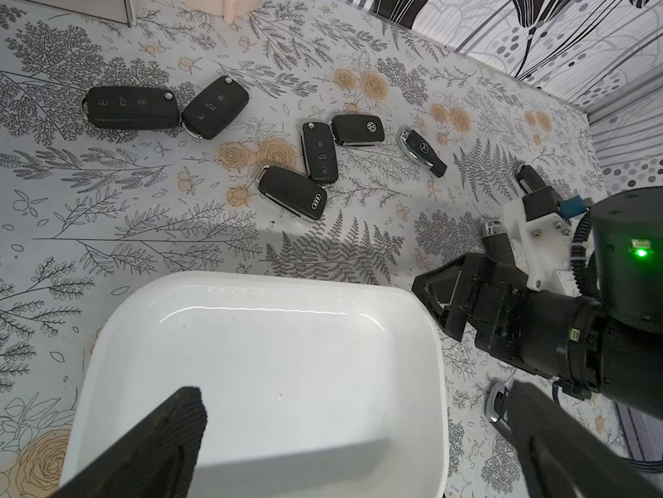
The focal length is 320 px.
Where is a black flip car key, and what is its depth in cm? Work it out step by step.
Position in the image: (321, 163)
Opposite edges: (314, 122), (325, 185)
Apparent span = sqrt((325 - 314)^2 + (185 - 122)^2) = 64 px
Physical span: about 6.6 cm
Depth = focal length * physical span / apparent span = 320 * 6.6 / 64 = 33.0 cm
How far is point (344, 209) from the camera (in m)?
0.349
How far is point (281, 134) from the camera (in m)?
0.340
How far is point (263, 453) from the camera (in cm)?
25.0
